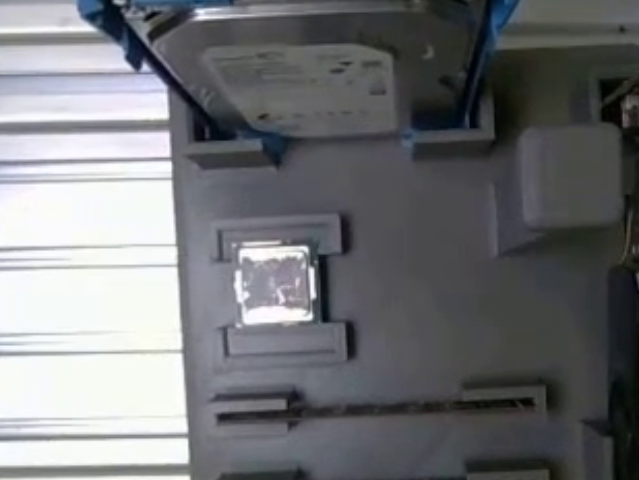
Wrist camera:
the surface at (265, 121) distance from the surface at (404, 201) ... 72 mm.
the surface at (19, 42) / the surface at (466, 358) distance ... 245 mm.
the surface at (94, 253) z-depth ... 382 mm.
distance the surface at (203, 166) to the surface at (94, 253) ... 68 mm.
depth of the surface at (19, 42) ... 393 mm.
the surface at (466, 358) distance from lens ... 355 mm.
